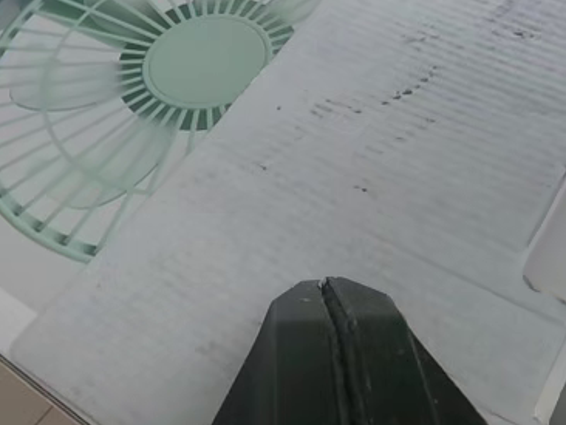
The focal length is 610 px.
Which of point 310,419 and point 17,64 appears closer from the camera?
point 310,419

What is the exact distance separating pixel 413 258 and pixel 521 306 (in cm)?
1.9

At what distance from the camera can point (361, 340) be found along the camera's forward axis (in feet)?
0.27

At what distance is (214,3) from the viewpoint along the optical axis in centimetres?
15.2

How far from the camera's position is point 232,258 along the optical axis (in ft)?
0.36

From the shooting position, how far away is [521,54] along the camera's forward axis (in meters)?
0.13

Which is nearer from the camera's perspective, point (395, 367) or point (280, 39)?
point (395, 367)

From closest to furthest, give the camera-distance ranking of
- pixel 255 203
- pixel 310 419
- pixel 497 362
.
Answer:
1. pixel 310 419
2. pixel 497 362
3. pixel 255 203

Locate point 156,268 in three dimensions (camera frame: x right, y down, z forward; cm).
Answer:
(-2.3, 1.0, 11.1)

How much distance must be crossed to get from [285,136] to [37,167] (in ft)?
0.17

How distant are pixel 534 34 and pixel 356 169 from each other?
4.9 cm

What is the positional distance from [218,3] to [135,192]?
5.6 centimetres

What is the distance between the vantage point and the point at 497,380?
0.09 meters

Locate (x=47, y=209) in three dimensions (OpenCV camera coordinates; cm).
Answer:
(-4.7, 0.0, 12.3)

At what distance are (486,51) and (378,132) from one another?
0.099 ft

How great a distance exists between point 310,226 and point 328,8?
5.9 centimetres

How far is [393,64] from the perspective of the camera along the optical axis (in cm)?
13.1

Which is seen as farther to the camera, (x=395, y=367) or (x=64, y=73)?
(x=64, y=73)

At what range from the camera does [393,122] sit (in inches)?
4.81

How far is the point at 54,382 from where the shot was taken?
10.1cm

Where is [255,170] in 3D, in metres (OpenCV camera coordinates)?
(-0.005, -0.008, 0.120)

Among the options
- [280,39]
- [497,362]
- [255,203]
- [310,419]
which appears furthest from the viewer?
[280,39]

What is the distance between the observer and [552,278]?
0.10 metres
